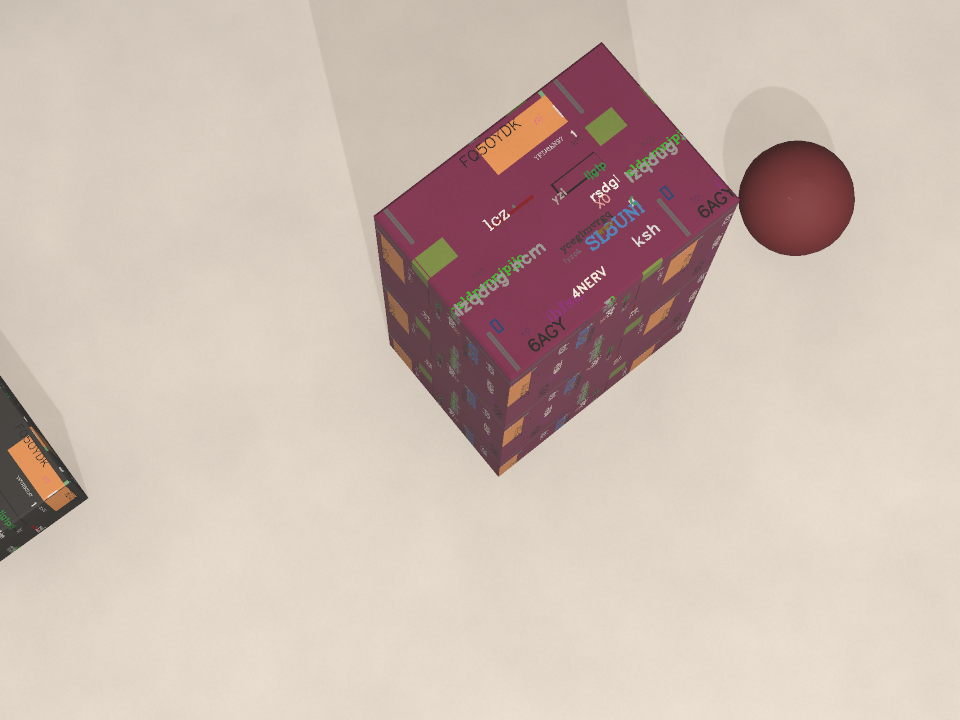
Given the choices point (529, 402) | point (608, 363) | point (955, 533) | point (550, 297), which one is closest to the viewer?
point (550, 297)

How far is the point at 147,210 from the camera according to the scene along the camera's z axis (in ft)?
2.525

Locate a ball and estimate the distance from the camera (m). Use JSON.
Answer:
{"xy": [796, 198], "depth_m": 0.730}

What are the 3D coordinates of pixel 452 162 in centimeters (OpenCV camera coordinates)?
(-0.8, -5.9, 60.5)

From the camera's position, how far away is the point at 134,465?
0.747 meters

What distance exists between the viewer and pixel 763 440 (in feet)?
2.467

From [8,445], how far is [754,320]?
0.278 meters

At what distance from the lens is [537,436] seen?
0.728 metres

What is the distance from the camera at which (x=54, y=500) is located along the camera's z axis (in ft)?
2.347

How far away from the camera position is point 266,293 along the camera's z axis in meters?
0.763

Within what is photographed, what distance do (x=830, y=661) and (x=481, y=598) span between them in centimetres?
12.9

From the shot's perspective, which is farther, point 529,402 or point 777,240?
point 777,240

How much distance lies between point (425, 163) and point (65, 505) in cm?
18.7

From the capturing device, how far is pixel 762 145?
2.556ft

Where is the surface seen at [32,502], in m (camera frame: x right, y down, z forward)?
(-0.156, 0.050, 0.707)

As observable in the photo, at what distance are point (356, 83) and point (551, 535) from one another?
19.1 cm

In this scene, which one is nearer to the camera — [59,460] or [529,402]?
[529,402]

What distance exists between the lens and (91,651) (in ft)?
2.397
